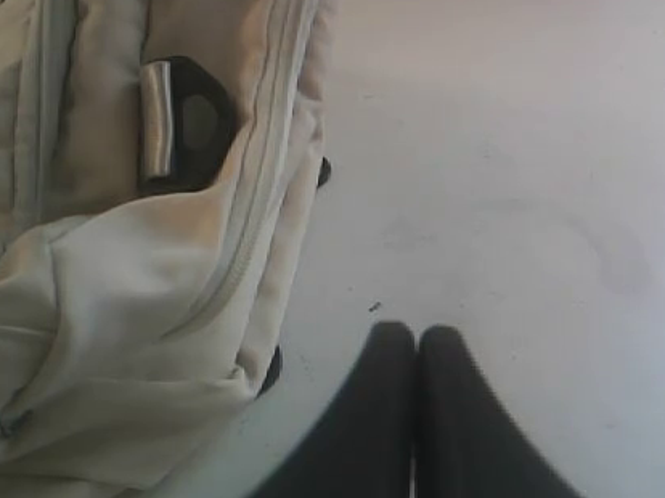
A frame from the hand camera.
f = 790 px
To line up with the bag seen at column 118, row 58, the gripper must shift left.
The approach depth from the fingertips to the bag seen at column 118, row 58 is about 15.1cm.
